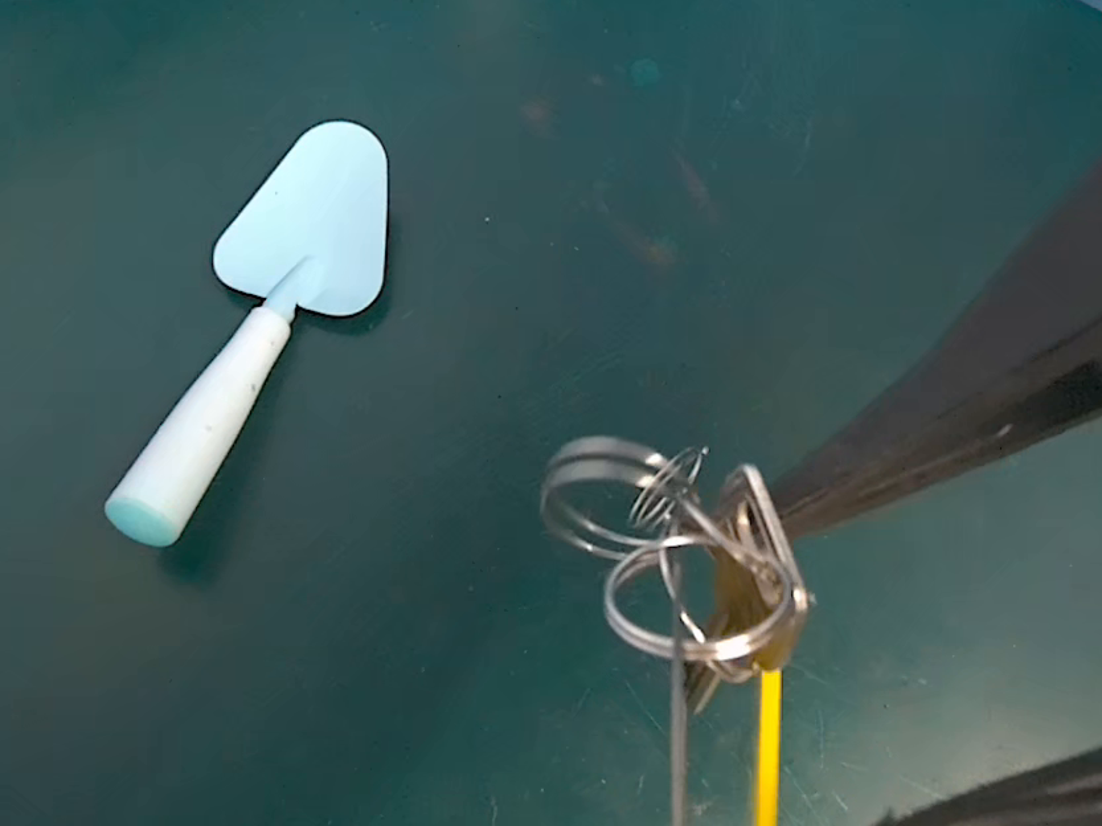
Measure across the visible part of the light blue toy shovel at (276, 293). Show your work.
Real span ≈ 18.1 cm
Opposite edges: (104, 508), (385, 158)
Apparent span = √((385 − 104)² + (508 − 158)²) = 449 px
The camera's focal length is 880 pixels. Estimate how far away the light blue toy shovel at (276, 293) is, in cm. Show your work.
Distance from the camera = focal length × real span ÷ apparent span = 880 × 18.1 ÷ 449 = 35.5 cm
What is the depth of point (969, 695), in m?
0.355
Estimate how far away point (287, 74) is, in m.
0.450
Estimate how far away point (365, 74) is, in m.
0.458
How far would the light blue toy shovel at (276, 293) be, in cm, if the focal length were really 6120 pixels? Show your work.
Distance from the camera = focal length × real span ÷ apparent span = 6120 × 18.1 ÷ 449 = 246.7 cm
